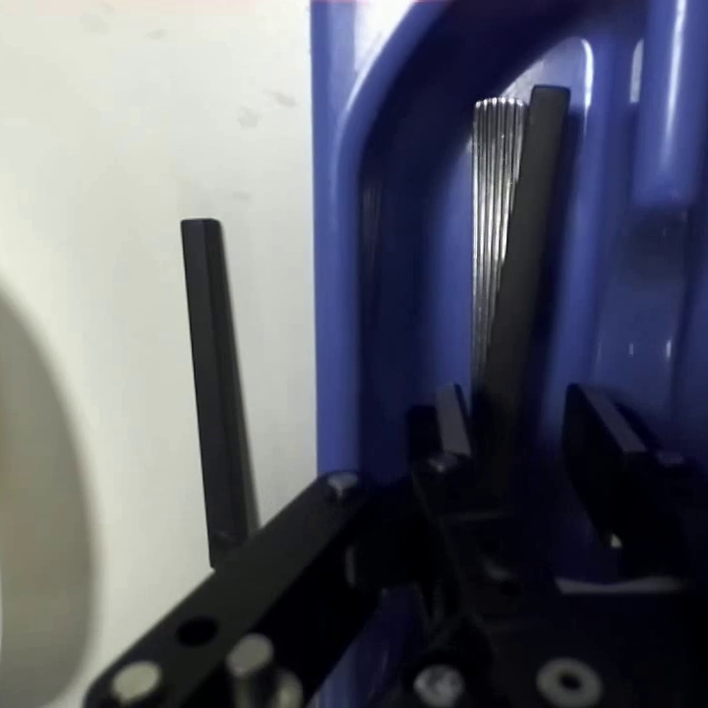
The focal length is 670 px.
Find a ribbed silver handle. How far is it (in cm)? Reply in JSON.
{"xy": [497, 177], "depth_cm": 17.0}
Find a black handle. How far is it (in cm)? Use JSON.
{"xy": [538, 187], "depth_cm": 16.4}
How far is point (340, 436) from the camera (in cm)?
15.9
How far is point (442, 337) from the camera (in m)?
0.186
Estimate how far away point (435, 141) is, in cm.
16.7
